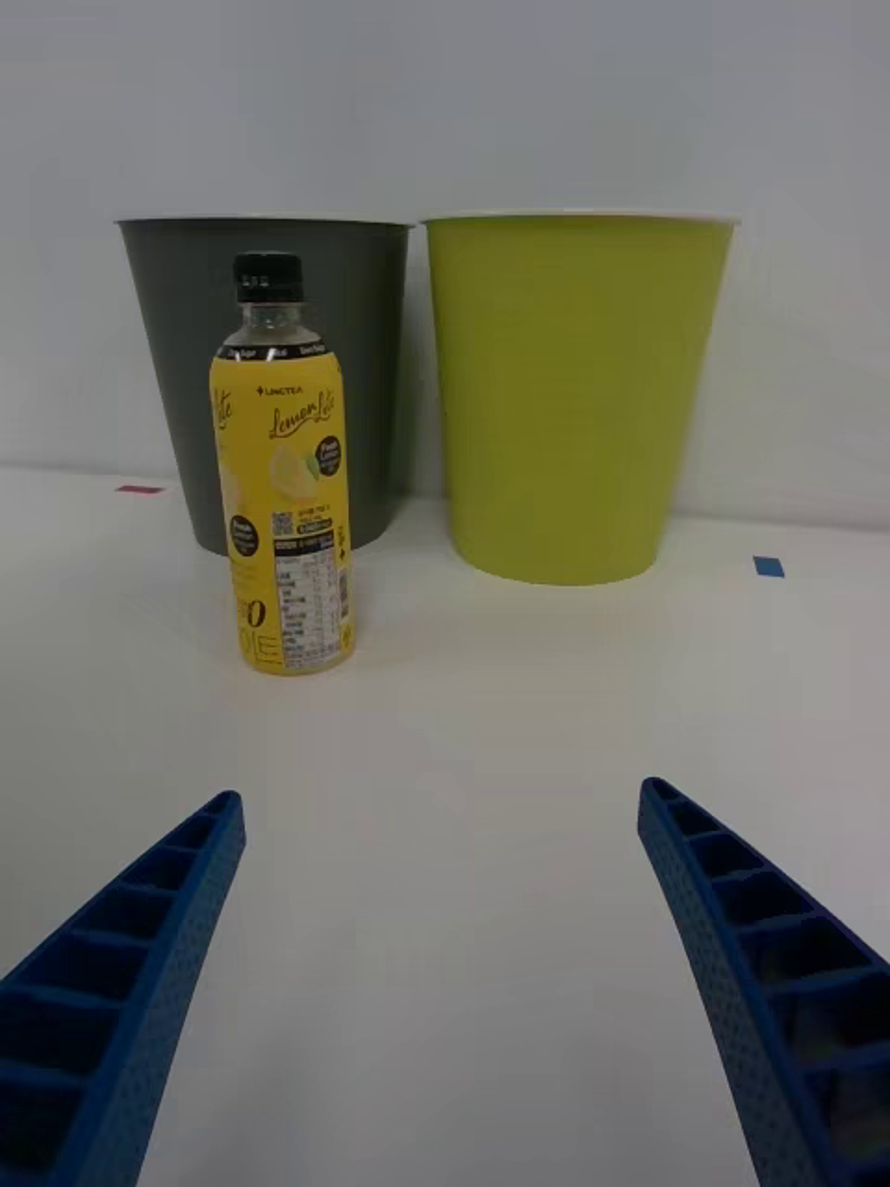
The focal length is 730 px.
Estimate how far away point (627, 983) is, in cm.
22.7
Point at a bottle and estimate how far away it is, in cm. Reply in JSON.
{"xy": [282, 492], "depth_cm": 34.3}
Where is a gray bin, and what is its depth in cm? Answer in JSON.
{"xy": [360, 371], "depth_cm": 49.3}
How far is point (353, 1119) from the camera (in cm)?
19.0
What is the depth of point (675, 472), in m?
0.510
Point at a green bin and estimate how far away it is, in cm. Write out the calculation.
Location: (573, 390)
Opposite edges: (579, 216), (579, 585)
Apparent size = 585 − 216 = 369 px
Actual size ≈ 22.7 cm
Distance from the camera = focal length × actual size ÷ apparent size = 730 × 22.7 ÷ 369 = 44.9 cm
